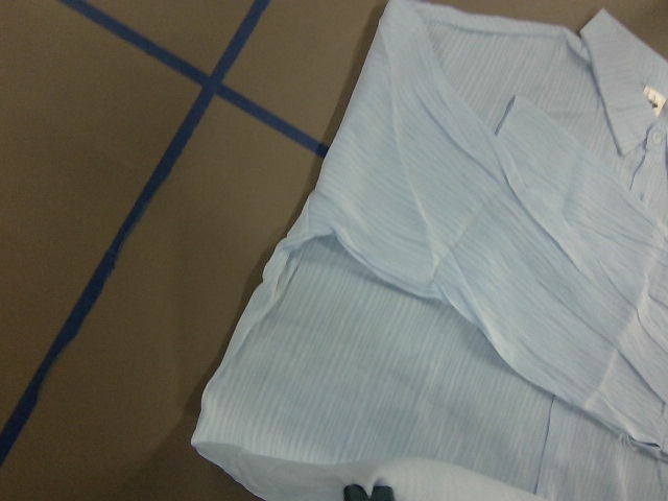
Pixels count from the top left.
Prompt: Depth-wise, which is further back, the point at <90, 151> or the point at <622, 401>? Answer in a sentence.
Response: I'd go with the point at <622, 401>.

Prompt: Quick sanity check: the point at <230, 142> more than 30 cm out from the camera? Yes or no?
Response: yes

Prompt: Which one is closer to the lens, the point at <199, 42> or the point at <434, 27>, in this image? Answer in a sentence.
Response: The point at <199, 42> is in front.

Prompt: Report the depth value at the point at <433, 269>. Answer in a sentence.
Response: It's 39 cm away.

